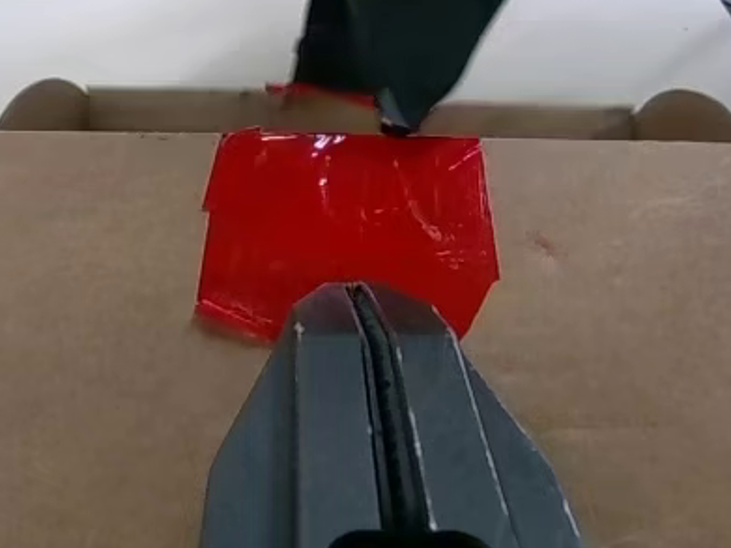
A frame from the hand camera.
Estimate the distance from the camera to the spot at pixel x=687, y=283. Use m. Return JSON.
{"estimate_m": 0.113}

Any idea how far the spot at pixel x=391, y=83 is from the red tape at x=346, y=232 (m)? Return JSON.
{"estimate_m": 0.024}

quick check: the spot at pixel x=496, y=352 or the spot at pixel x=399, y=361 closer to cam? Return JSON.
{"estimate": "spot at pixel x=399, y=361"}

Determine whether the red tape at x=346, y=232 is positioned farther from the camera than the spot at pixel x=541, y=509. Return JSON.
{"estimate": true}

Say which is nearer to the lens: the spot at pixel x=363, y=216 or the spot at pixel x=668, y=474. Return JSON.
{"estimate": "spot at pixel x=668, y=474"}

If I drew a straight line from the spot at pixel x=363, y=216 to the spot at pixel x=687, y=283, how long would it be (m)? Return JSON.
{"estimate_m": 0.049}

